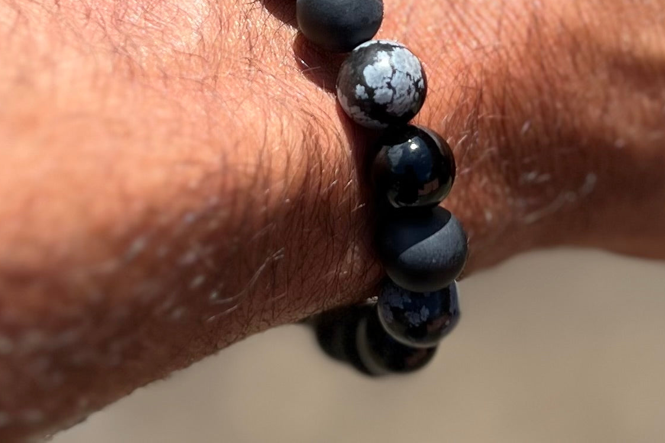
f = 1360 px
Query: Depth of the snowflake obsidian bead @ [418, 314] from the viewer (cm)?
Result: approximately 15.4 centimeters
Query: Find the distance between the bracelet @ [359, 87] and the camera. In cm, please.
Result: approximately 14.8 centimeters
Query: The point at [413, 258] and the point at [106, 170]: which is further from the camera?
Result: the point at [413, 258]
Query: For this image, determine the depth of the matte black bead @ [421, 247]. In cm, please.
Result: approximately 15.0 centimeters
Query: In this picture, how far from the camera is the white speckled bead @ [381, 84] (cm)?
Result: approximately 14.7 centimeters
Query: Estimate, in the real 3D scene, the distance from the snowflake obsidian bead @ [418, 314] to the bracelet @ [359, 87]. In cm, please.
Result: approximately 2.8 centimeters
